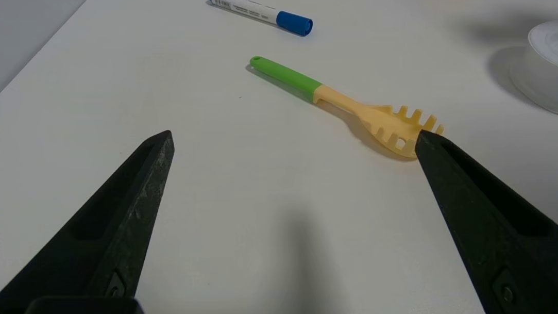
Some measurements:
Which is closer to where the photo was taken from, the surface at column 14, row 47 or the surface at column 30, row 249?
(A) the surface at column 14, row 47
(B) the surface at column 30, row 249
B
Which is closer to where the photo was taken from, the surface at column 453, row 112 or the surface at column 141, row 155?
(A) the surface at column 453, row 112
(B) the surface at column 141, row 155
B
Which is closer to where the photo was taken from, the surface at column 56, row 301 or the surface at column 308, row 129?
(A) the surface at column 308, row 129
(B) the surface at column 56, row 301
B
